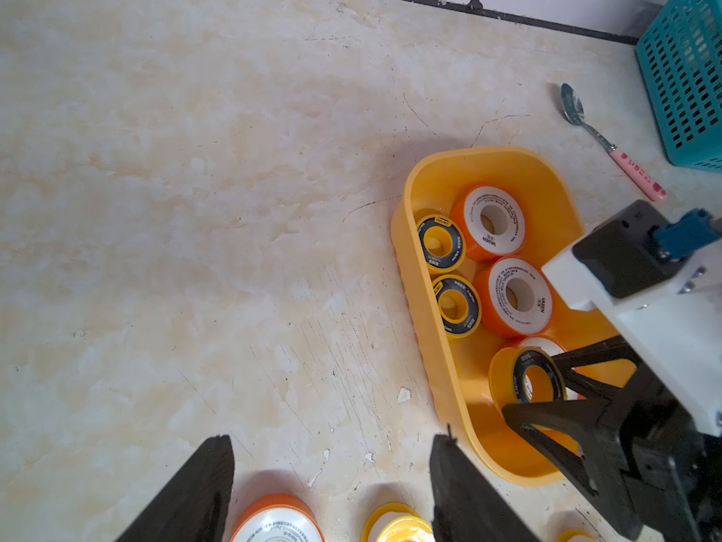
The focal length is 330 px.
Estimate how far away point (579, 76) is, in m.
0.432
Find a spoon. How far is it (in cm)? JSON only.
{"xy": [573, 107], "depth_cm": 40.0}
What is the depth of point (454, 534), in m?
0.080
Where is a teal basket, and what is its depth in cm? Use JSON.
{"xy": [700, 107], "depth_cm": 38.5}
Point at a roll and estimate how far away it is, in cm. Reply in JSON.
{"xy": [488, 213], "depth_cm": 33.0}
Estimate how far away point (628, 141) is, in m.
0.416
